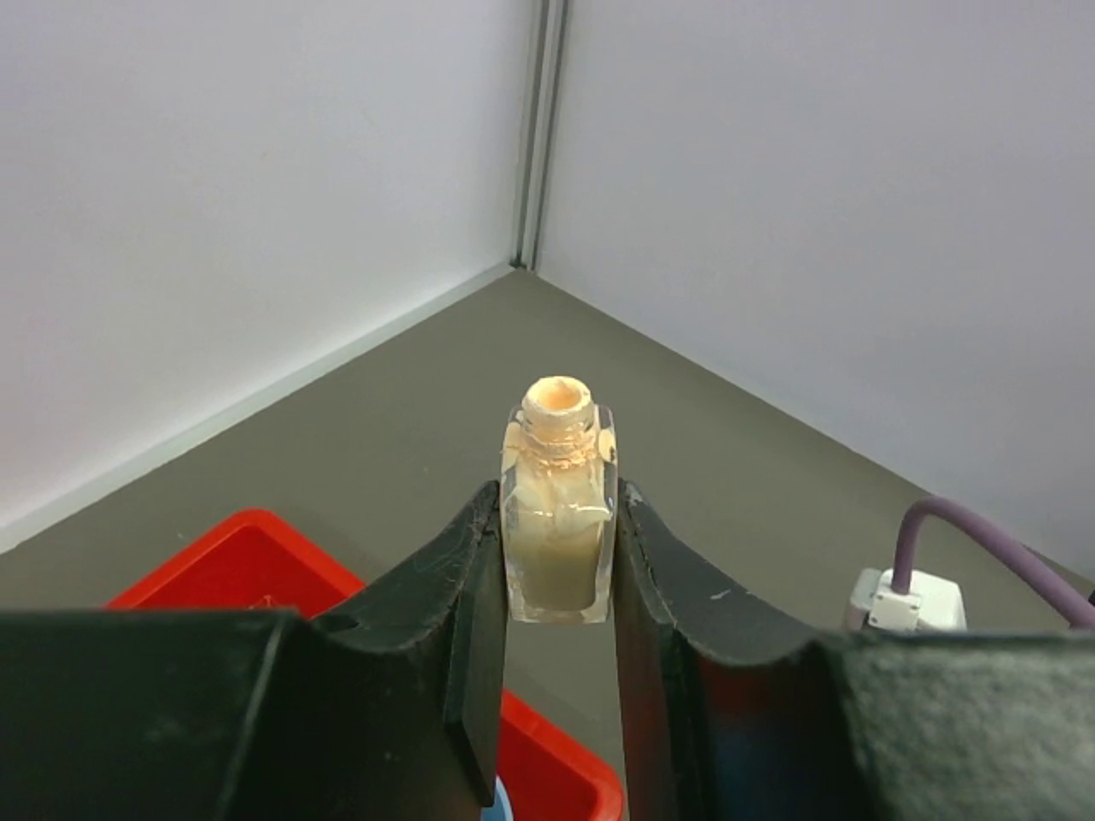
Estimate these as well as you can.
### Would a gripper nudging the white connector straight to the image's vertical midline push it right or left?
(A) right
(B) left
(B)

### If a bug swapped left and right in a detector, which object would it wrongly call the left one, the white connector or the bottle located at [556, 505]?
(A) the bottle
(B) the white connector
(B)

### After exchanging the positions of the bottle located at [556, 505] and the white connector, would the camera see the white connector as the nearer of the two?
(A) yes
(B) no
(A)

